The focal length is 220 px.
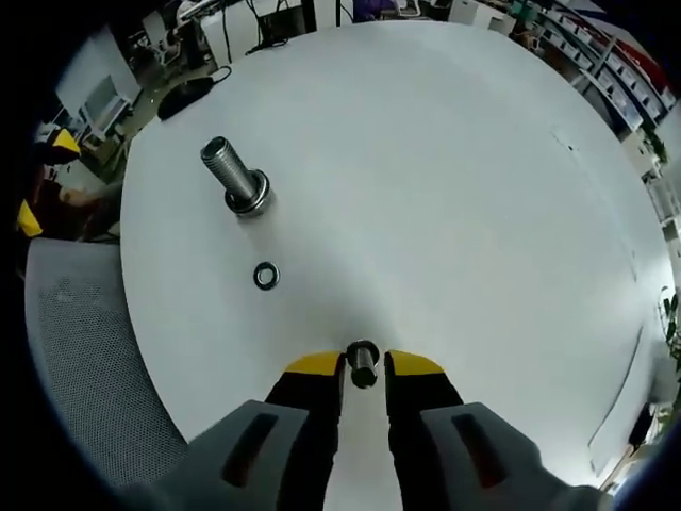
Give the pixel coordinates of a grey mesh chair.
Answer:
(76, 352)

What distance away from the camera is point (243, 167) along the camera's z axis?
12.1 cm

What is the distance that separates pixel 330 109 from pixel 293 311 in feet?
0.627

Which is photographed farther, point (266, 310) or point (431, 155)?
point (431, 155)

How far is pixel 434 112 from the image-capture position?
7.52 inches

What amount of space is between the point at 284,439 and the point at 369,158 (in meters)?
0.184

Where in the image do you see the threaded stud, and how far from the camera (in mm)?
(237, 182), 124 mm

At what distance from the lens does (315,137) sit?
0.588ft

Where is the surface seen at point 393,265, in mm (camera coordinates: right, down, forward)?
(24, 7, 146)

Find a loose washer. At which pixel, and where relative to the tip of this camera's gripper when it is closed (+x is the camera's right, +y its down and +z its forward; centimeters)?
[265, 277], offset (-7.3, -4.0, 1.7)

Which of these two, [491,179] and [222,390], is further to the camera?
[491,179]

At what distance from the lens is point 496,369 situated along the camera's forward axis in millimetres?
124

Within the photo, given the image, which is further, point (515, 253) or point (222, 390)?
point (515, 253)

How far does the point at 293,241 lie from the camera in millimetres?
152

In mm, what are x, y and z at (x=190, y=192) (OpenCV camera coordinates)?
(-159, -60, 167)

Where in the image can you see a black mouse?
(185, 94)

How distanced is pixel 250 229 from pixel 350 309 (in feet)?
0.308

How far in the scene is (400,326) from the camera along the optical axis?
0.443ft

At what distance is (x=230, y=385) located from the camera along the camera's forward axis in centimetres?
12.2

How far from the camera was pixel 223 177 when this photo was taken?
115 millimetres

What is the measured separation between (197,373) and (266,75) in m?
0.360
